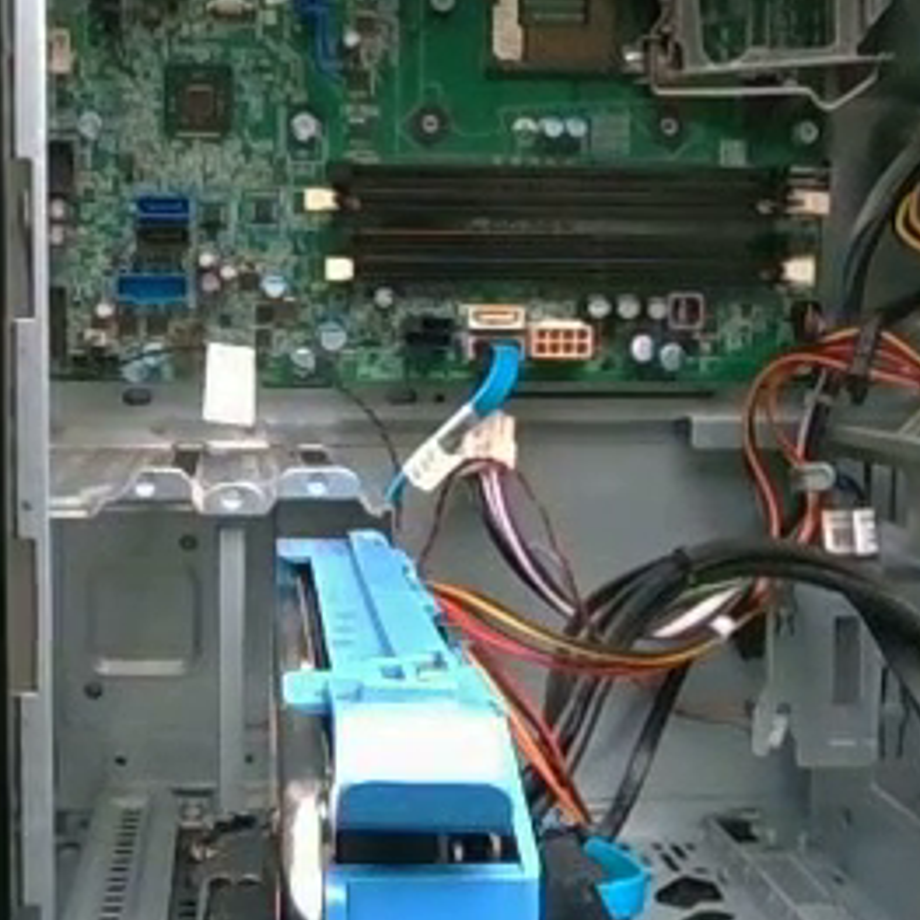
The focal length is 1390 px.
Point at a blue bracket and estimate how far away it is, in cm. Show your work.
Pixel: (439, 865)
Endpoints: (334, 846), (529, 827)
Size in the image = √((529 - 334)² + (846 - 827)²) = 196 px
Physical size ≈ 2.0 cm
Distance = focal length × physical size / size in the image = 1390 × 2.0 / 196 = 14.2 cm
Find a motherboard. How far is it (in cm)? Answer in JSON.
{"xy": [460, 19], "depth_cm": 42.7}
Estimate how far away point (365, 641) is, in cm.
19.0
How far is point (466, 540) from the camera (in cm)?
44.6
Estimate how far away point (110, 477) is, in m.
0.334
